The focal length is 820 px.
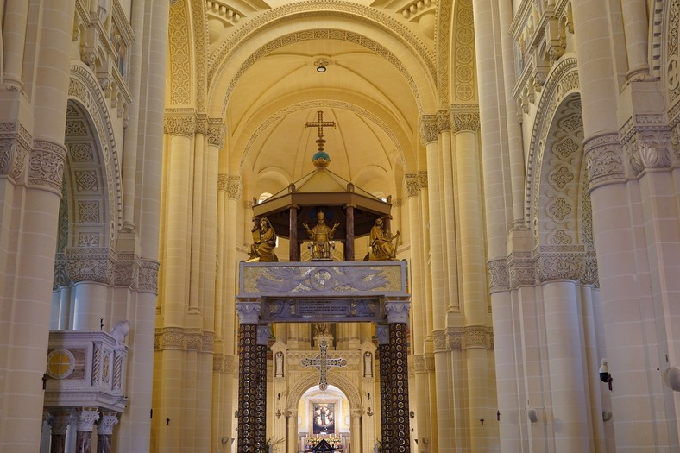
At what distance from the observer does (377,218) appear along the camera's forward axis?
82.9ft

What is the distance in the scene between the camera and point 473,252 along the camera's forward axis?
22626 millimetres

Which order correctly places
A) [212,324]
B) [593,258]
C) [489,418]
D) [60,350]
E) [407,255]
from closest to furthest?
[60,350], [593,258], [489,418], [212,324], [407,255]

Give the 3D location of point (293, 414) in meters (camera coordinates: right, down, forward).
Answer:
(-2.36, 9.57, 41.30)

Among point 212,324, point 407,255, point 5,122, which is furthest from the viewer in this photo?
point 407,255

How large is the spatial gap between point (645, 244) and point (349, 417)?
33847 mm

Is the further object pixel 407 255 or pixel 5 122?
pixel 407 255

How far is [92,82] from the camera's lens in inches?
533

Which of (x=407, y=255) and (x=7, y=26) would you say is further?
(x=407, y=255)

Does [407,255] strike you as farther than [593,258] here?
Yes

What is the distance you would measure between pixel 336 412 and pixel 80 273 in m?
29.7

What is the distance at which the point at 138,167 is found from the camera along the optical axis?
16.6 metres

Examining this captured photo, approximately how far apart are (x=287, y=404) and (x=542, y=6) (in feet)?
100

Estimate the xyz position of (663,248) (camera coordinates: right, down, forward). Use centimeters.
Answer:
(366, 25, 953)

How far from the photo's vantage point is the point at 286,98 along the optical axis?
33.7 m

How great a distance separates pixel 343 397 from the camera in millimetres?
42574

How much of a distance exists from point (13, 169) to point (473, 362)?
49.3 ft

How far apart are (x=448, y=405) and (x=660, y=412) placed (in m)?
13.9

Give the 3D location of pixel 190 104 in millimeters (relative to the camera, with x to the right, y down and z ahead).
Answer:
(-4502, -3654, 24408)

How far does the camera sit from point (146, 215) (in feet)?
53.9

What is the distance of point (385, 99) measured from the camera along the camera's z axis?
33.2 metres

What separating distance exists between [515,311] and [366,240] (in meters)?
28.2

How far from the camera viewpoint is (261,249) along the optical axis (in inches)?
944
